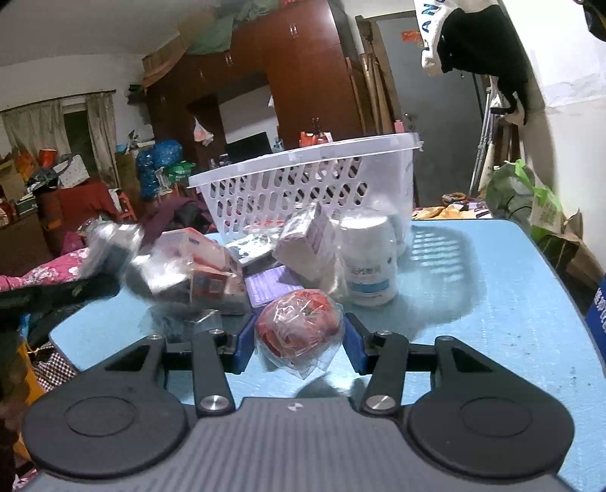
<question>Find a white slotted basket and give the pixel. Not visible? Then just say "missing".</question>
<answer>(303, 182)</answer>
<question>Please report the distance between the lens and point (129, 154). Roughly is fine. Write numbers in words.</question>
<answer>ten feet</answer>
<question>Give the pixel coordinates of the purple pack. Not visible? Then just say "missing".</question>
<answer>(273, 288)</answer>
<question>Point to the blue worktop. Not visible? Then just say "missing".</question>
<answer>(492, 303)</answer>
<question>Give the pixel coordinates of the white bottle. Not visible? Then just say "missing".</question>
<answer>(369, 261)</answer>
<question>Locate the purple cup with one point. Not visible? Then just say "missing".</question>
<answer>missing</answer>
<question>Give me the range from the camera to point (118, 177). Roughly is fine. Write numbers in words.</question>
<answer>ten feet</answer>
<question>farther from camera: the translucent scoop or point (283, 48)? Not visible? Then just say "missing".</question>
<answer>missing</answer>
